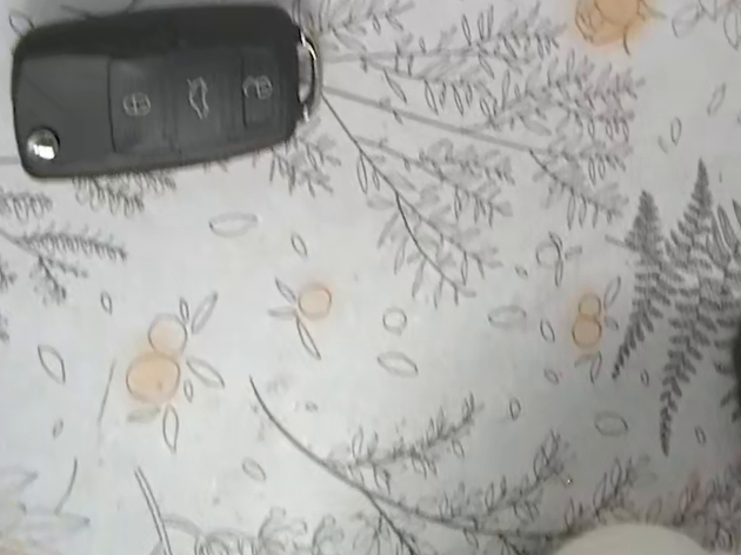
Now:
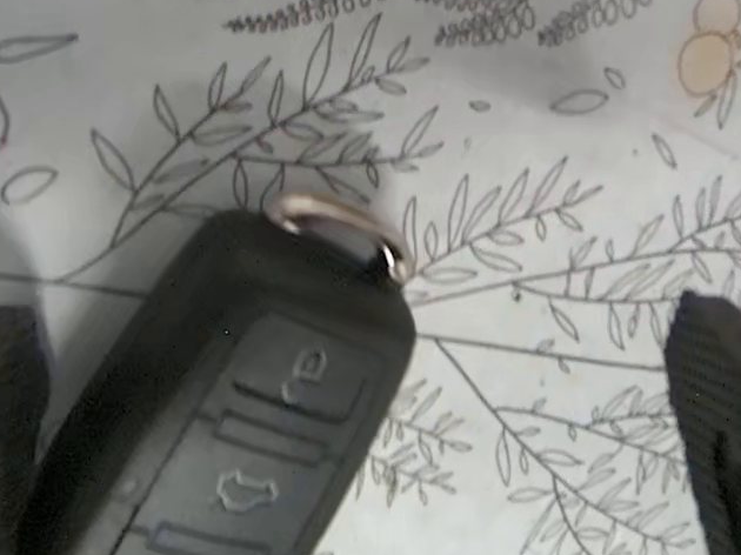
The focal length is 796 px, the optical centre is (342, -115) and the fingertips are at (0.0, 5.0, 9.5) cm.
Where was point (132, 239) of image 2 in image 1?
[144, 0]
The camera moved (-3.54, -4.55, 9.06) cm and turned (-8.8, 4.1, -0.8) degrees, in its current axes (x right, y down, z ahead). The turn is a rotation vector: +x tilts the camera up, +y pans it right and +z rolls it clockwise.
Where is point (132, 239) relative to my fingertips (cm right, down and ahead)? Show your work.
In image 1: (144, 0)
Lens distortion: small
With the camera's turn undone = (144, 0) rotated by (8.8, -4.1, 0.8) degrees = (84, -125)
Parallax in y = -125 - 239 = -364 px
Pixels from centre = -125 - (-115) = -10 px
Depth = (focal length * move down - pixels from centre * move ahead) / parallax = (796 * (-4.55) - (-10) * 9.06) / (-364) = (-3621.8 - (-90.6)) / (-364) = -3531.2 / (-364) = 9.7 cm
Right of the camera ~ -2.6 cm
Down from the camera ~ 4.0 cm
From the fingertips = (right, down, depth) - fingertips = (-2.6, 4.0, 9.7) - (0.0, 5.0, 9.5) = (-2.6, -1.0, 0.2) cm
Between the fingers? maybe
